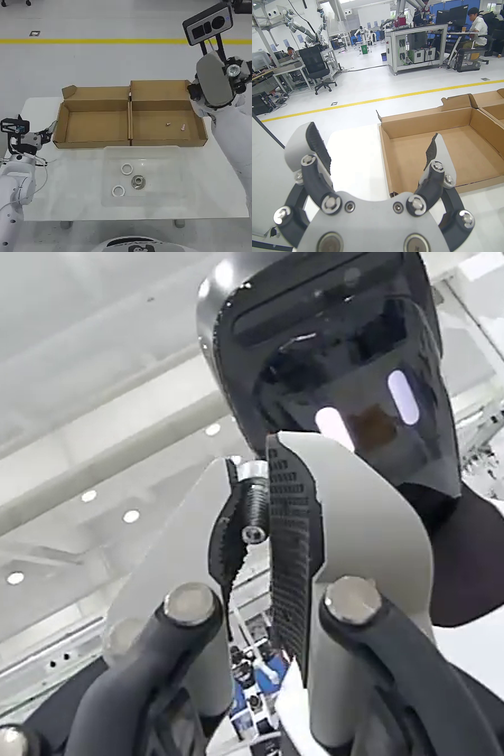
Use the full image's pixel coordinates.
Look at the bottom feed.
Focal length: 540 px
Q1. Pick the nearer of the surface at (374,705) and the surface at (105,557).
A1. Between the surface at (374,705) and the surface at (105,557), the one more in the foreground is the surface at (374,705).

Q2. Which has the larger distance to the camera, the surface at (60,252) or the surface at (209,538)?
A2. Comparing the surface at (209,538) and the surface at (60,252), the more distant object is the surface at (60,252).

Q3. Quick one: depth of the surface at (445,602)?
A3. Judging by eye, the surface at (445,602) is 328 millimeters from the camera.

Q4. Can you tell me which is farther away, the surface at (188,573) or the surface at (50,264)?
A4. Comparing how far the surface at (188,573) and the surface at (50,264) are from the camera, the farther is the surface at (50,264).

